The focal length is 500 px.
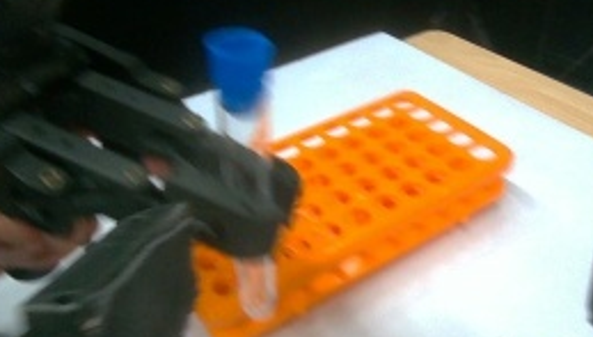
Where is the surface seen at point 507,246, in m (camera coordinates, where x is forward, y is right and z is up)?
(0.339, 0.150, -0.055)

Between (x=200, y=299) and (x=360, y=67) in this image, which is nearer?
(x=200, y=299)

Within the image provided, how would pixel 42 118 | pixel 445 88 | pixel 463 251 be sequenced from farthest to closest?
pixel 445 88 → pixel 463 251 → pixel 42 118

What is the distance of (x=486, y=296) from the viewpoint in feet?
1.01

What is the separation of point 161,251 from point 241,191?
0.270 feet

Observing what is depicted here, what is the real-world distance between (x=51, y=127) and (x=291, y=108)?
365 mm

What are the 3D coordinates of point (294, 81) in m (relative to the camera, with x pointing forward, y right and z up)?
(0.567, -0.001, 0.096)

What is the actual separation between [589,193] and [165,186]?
345mm

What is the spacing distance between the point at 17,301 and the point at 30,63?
9.23 inches

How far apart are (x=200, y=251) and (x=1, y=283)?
0.552 ft

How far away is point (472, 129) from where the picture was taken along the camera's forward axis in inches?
14.64

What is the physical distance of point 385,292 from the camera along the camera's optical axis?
0.32 m

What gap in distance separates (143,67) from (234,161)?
0.242 ft

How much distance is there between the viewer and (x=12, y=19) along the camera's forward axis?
178mm

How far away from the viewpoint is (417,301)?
0.31 metres

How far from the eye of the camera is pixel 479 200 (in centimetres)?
35.2

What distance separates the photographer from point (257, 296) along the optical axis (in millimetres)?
185

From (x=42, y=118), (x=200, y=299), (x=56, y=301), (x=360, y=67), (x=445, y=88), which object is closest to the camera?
(x=56, y=301)

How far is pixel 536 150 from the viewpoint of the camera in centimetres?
42.2

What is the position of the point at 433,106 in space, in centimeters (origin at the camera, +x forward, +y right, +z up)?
(40.2, 11.3, 5.0)

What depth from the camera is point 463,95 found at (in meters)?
0.51
